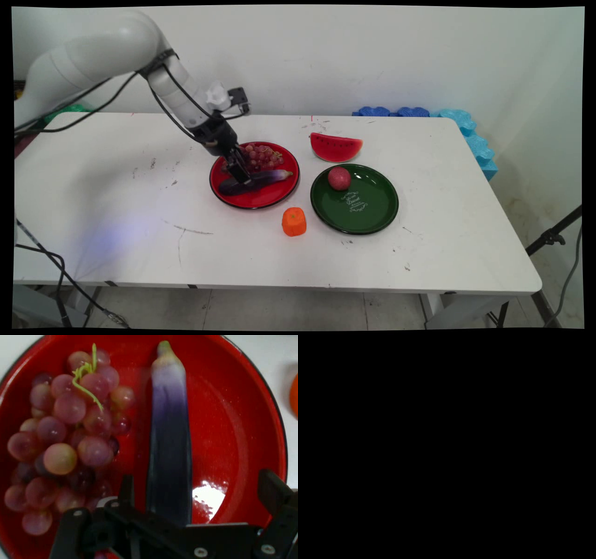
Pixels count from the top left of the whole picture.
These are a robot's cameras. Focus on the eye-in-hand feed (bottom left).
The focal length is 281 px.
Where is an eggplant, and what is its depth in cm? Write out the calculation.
Pixel: (168, 451)
Edges: (151, 433), (189, 433)
Size in pixels = 189 − 151 = 38 px
Real size ≈ 3.0 cm
Distance from the camera = focal length × real size / size in pixels = 281 × 3.0 / 38 = 22.2 cm
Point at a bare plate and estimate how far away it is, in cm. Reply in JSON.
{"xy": [242, 428], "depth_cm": 25.7}
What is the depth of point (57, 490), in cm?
19.8
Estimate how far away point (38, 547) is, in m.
0.22
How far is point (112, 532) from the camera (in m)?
0.13
